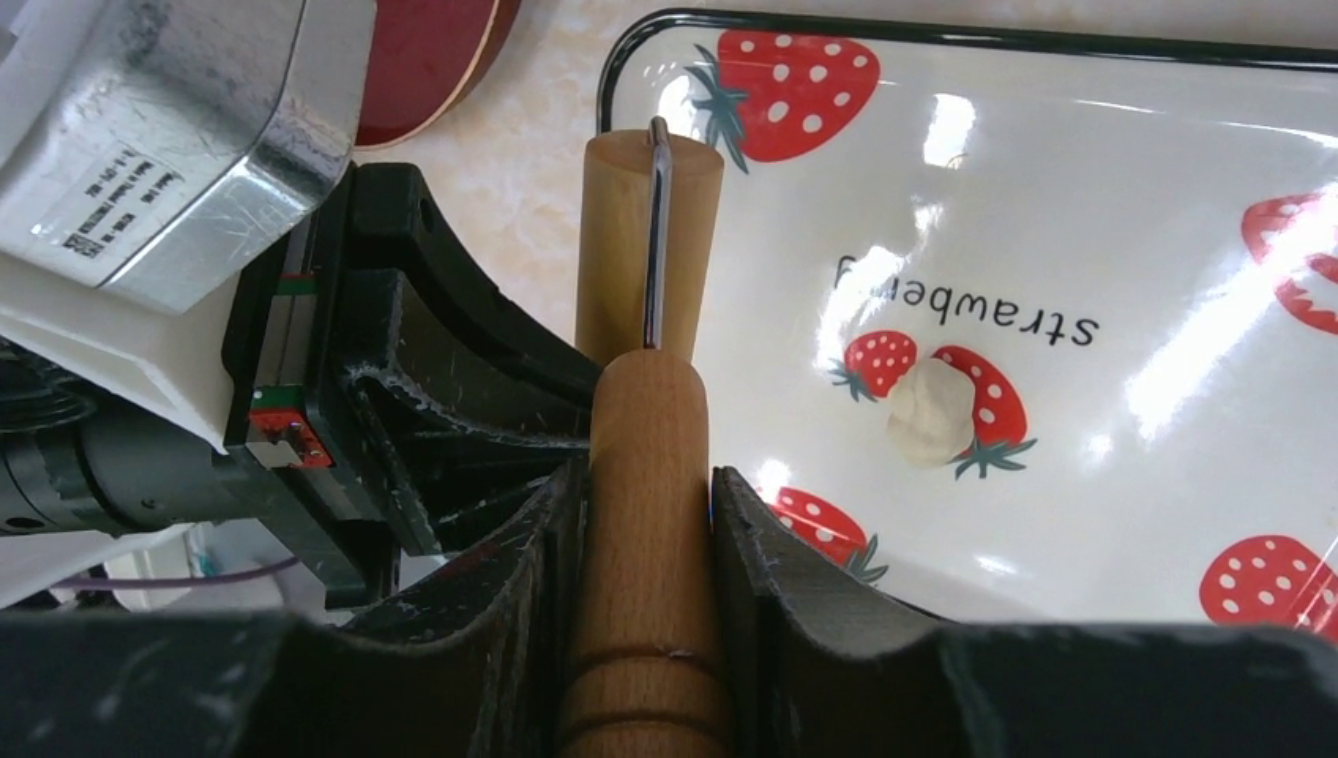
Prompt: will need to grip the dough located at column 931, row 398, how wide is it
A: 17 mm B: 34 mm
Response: B

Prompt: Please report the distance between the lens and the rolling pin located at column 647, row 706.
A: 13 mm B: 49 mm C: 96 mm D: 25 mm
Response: C

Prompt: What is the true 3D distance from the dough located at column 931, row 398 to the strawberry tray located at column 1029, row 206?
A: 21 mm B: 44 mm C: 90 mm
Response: C

